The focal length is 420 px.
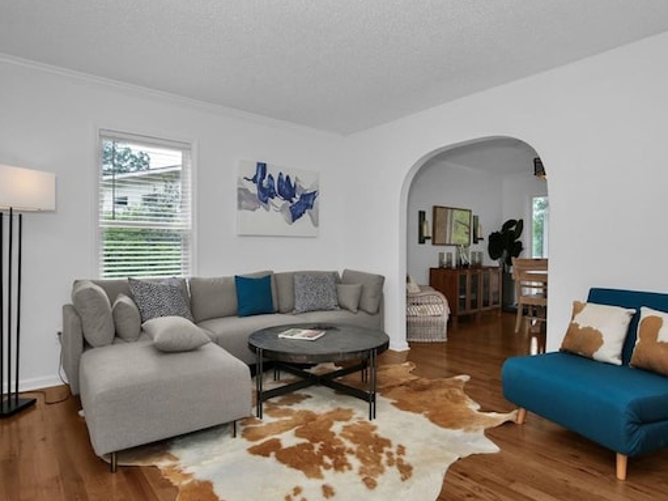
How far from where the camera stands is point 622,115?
313 cm

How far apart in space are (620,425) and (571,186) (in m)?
1.97

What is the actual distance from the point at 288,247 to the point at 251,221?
62 centimetres

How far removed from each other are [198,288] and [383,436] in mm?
2330

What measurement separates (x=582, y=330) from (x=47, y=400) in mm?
3913

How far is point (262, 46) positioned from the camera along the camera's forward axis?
309 cm

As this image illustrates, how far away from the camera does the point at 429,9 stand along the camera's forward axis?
2.61m

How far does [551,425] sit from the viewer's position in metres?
2.88

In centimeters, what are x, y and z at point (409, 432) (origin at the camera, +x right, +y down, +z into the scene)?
(48, 116, 273)

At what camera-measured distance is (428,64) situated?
3.43 metres

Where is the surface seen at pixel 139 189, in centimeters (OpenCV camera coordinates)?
(-192, -61, 409)

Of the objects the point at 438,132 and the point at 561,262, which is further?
the point at 438,132

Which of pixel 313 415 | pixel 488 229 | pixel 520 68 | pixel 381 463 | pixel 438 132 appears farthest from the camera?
pixel 488 229

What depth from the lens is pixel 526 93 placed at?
370cm

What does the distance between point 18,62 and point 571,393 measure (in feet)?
15.2

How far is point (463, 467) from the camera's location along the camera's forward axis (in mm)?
2327

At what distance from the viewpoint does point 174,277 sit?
13.2ft

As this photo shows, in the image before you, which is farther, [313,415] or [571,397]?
[313,415]

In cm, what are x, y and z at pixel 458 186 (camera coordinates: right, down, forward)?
(224, -117, 762)

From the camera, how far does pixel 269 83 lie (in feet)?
12.5

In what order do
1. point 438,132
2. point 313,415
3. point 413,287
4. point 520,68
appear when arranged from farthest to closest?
point 413,287
point 438,132
point 520,68
point 313,415

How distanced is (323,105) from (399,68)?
1149mm

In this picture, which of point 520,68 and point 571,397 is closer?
point 571,397
